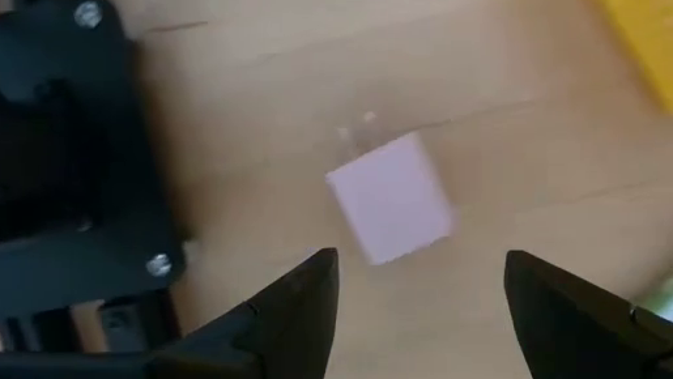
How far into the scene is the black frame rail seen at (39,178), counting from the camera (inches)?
About 6.2 in.
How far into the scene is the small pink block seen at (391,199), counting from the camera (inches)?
About 6.7 in.
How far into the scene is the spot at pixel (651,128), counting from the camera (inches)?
About 7.0 in.
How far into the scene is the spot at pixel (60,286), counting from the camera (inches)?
About 7.6 in.
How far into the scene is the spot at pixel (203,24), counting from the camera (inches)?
About 7.8 in.
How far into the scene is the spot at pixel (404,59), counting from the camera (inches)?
About 7.4 in.
